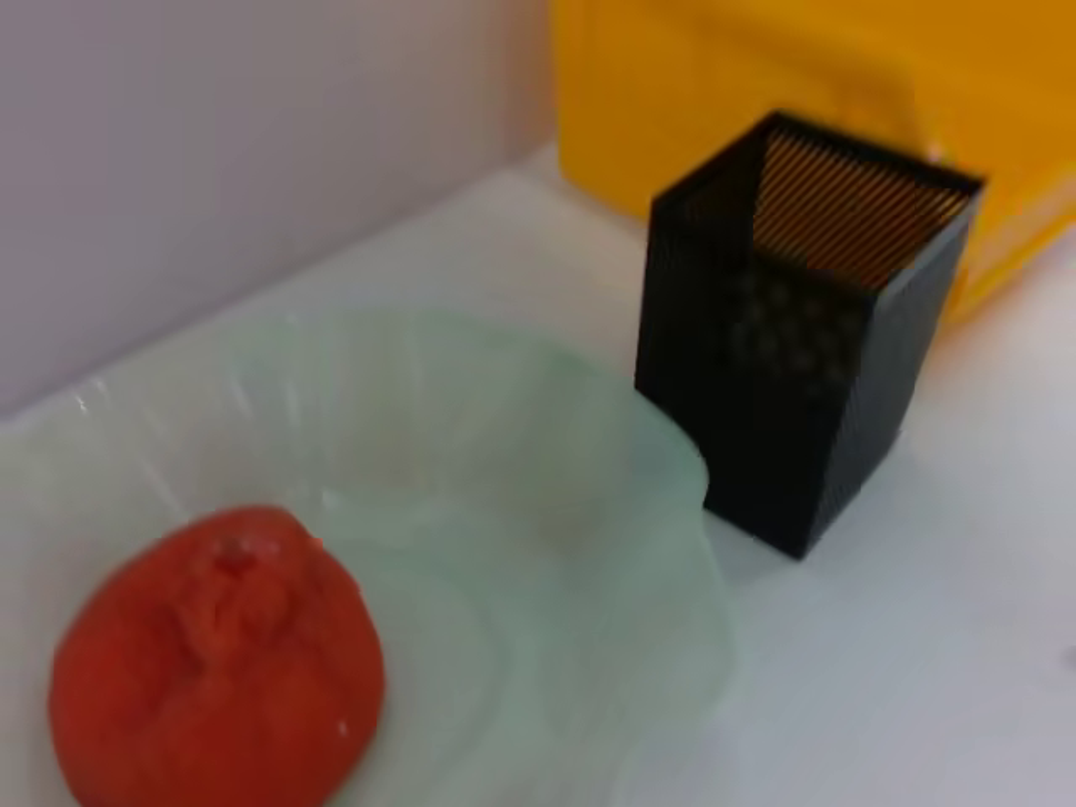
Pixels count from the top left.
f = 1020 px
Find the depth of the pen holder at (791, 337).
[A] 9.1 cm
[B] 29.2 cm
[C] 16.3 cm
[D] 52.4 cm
[B] 29.2 cm
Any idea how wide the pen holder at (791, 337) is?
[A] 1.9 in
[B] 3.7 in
[B] 3.7 in
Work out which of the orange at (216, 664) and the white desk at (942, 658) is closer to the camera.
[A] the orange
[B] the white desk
[A] the orange
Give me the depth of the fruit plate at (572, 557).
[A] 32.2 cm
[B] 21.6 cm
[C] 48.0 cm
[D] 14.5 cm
[A] 32.2 cm
